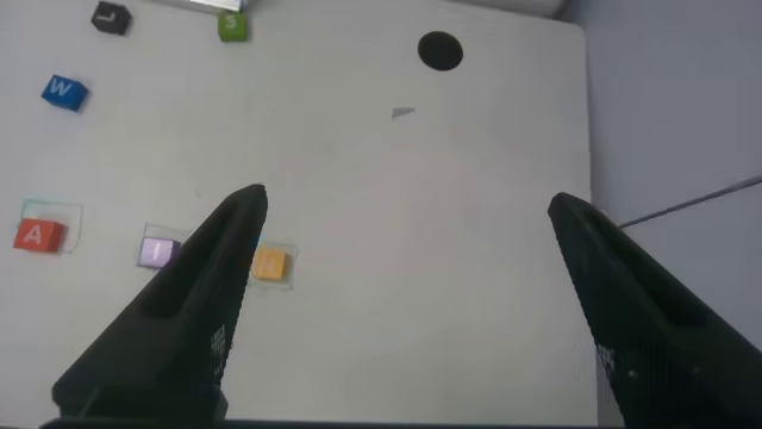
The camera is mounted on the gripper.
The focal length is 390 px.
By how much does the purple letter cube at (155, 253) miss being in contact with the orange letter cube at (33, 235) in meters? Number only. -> 0.083
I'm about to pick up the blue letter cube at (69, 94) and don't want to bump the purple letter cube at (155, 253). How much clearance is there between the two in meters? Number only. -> 0.171
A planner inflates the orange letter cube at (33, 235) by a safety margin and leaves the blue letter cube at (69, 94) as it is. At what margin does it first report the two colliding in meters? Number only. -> 0.124
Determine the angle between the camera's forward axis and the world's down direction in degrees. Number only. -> 16
